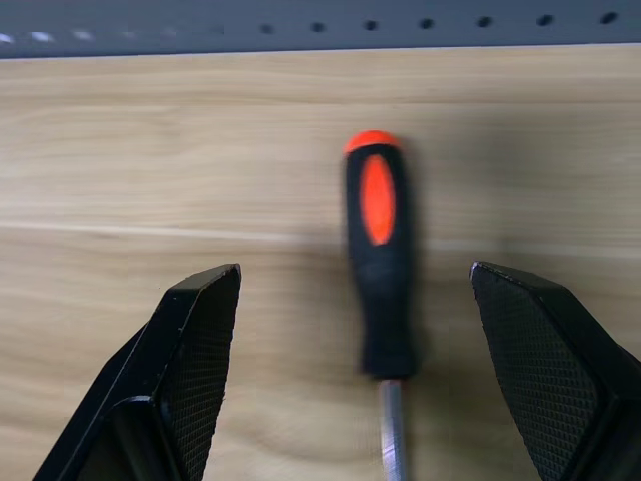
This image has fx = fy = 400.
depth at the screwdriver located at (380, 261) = 134 mm
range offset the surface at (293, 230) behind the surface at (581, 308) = 90 mm
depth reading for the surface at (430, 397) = 127 mm
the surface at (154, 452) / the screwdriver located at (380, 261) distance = 91 mm
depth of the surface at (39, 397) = 151 mm
